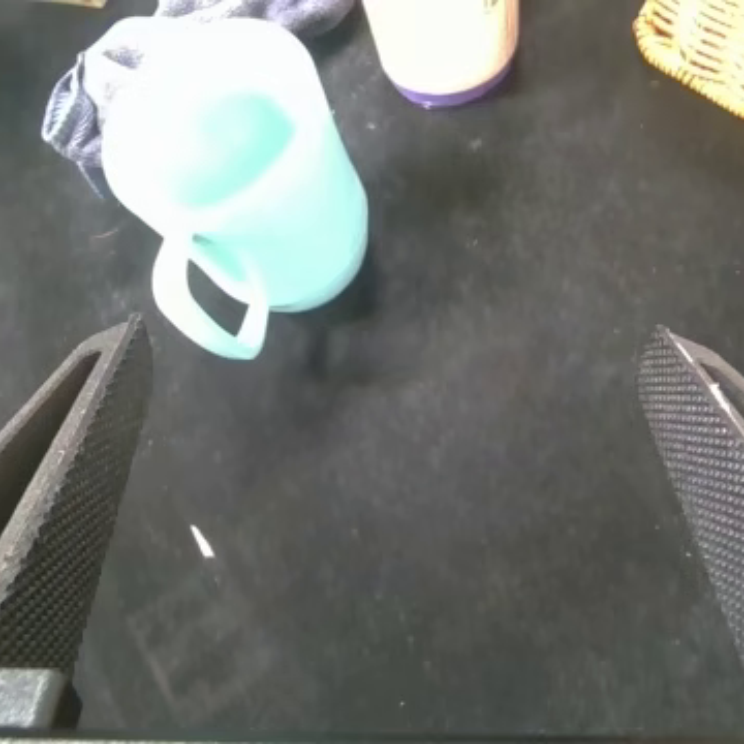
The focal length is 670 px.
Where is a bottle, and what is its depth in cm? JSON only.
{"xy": [447, 40], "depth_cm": 27.4}
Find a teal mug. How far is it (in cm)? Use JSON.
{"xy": [228, 164], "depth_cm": 24.1}
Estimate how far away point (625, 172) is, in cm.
26.8
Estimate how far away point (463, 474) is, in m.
0.252
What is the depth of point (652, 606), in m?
0.220
